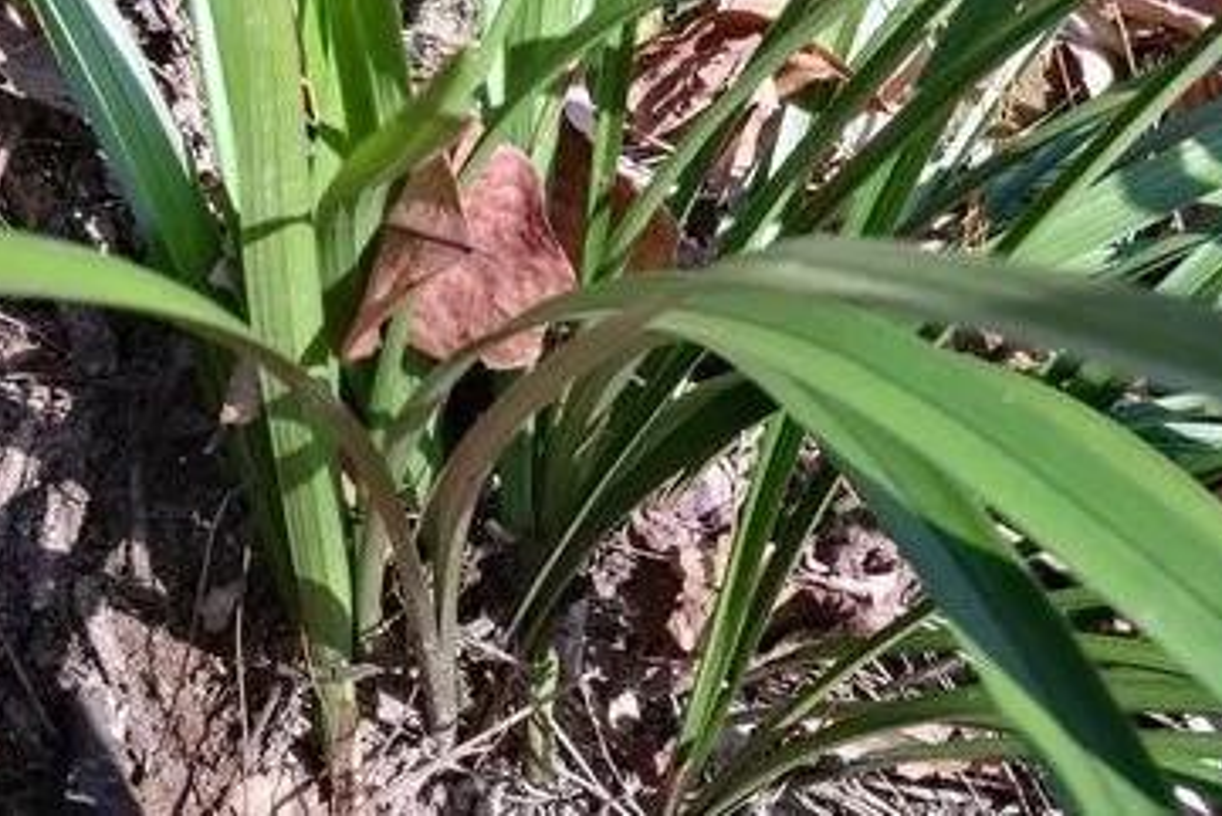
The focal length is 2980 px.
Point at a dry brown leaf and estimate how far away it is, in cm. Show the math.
Position in the image: (465, 262)
Opposite edges: (363, 357), (533, 164)
Size in pixels = √((533 − 363)² + (357 − 164)²) = 257 px
Real size ≈ 7.1 cm
Depth = focal length × real size ÷ size in pixels = 2980 × 7.1 ÷ 257 = 82.3 cm
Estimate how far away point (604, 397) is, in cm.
84.3
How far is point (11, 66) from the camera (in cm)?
93.3
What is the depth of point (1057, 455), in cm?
63.1
